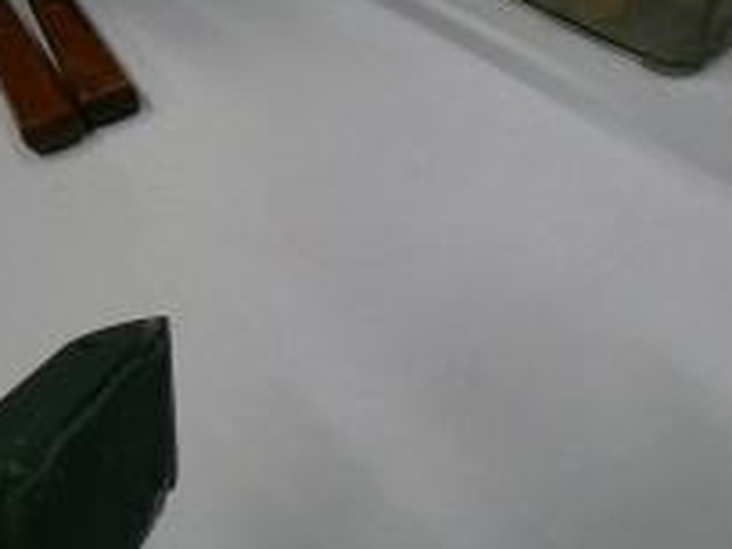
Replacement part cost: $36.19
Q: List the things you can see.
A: Two reddish-brown bar-shaped pieces, a dark see-through object, a dark gripper finger, a white surface
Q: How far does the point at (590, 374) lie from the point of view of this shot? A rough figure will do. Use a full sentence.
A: Relative to the camera, the point at (590, 374) sits at a depth of 0.15 metres.
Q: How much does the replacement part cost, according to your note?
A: The replacement part costs $36.19.
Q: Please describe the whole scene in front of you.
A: I'm looking down at a pale, mostly empty surface. Two reddish-brown pieces with squared, dark ends lie at the top left, and the corner of a dark, see-through object shows at the top right. A dark, pointed finger, probably my gripper's, reaches in from the lower left.
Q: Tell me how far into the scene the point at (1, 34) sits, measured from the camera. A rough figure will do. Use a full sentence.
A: The point at (1, 34) lies at roughly 0.25 metres from the camera.
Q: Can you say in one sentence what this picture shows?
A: It shows a mostly bare white surface with two reddish-brown bar-shaped pieces, part of a dark see-through object and a dark pointed gripper finger at its edges.
